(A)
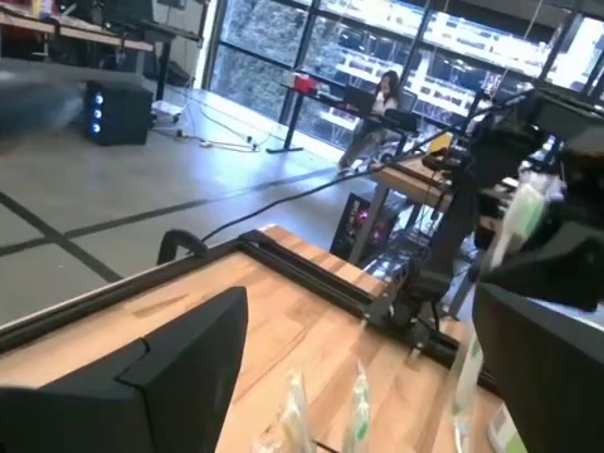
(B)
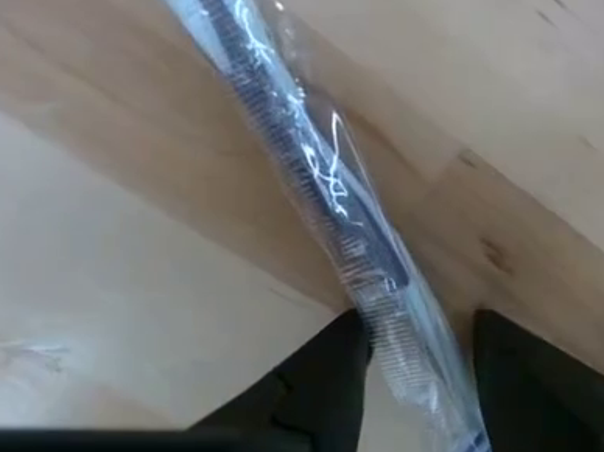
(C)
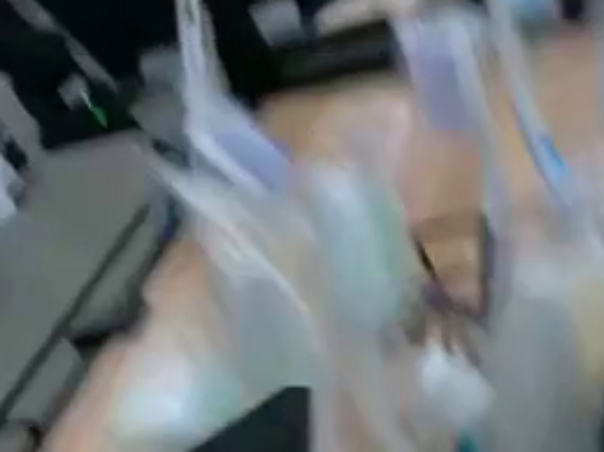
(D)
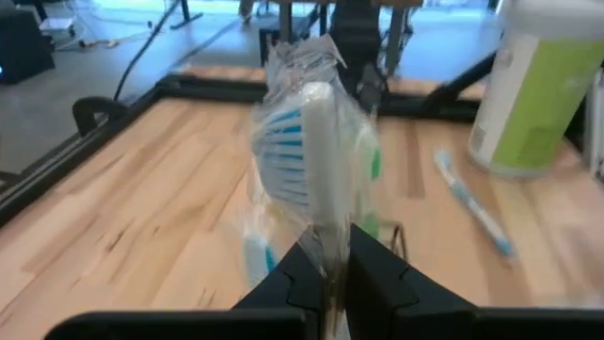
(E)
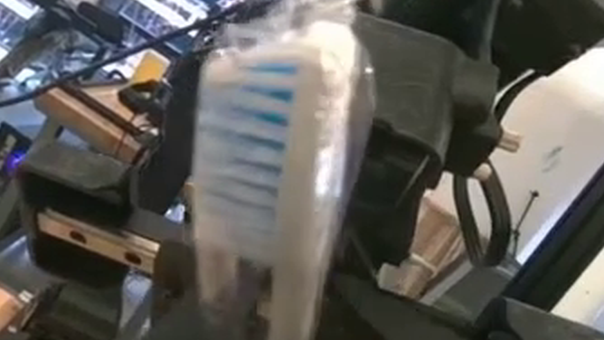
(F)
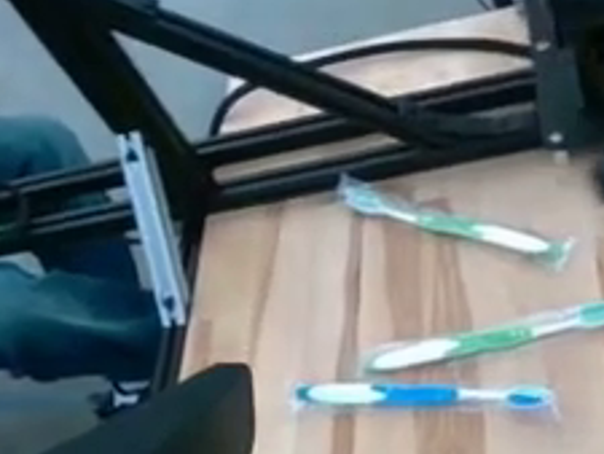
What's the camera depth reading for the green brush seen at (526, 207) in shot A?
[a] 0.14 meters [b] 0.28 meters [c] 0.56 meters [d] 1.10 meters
b
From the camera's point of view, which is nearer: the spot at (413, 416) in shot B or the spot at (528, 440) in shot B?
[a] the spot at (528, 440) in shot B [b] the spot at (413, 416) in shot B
a
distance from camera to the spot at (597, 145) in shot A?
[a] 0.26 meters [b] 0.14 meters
a
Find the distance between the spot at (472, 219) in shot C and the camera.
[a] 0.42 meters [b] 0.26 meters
a
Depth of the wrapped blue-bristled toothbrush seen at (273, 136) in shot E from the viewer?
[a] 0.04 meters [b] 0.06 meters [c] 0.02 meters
b
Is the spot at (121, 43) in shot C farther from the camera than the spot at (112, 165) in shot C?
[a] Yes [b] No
b
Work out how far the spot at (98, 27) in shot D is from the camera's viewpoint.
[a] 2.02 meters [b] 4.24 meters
b
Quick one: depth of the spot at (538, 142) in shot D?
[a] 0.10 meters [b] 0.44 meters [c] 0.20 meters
b
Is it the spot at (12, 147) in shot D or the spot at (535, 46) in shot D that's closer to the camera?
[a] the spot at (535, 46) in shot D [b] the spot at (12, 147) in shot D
a
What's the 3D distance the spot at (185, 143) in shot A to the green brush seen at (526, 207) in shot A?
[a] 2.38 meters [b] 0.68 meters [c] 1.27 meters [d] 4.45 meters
d
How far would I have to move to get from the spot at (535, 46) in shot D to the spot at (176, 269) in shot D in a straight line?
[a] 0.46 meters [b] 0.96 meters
a
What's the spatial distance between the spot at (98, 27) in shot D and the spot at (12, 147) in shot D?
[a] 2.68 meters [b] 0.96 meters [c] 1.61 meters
a
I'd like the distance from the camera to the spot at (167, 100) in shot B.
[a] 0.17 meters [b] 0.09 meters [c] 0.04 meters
b
